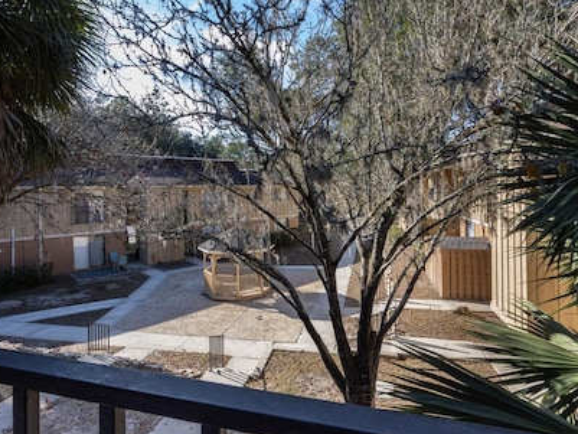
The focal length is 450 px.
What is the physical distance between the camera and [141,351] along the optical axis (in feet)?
27.5

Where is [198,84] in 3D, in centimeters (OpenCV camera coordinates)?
(-84, -122, 396)

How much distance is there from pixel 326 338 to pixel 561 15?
6656 millimetres

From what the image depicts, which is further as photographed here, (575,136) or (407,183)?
(407,183)

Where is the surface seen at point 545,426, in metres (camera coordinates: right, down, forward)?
(0.94, 0.76, 1.74)

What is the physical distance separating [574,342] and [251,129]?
2.97m

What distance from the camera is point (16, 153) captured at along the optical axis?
3.94 m

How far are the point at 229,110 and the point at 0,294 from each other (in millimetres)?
12635

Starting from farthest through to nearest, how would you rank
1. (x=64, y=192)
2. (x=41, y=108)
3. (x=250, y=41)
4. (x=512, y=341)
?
1. (x=64, y=192)
2. (x=41, y=108)
3. (x=250, y=41)
4. (x=512, y=341)

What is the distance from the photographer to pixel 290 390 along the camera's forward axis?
6.56 m

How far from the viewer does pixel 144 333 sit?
31.0 ft

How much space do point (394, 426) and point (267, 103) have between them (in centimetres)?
364

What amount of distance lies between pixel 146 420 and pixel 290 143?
4511 millimetres

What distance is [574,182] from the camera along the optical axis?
2.22 metres

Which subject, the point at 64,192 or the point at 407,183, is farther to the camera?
the point at 64,192

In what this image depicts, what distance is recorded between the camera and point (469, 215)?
5.24m

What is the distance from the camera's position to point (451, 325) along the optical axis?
30.4 ft

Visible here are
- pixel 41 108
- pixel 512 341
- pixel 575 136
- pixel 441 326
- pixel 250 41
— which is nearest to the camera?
pixel 575 136

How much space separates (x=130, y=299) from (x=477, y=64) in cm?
1128

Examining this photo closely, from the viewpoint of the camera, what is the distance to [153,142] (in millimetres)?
4709

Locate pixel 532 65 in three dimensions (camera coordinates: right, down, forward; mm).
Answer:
(2115, -1328, 3924)

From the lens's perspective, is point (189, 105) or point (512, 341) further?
point (189, 105)

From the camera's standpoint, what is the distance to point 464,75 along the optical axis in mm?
3336
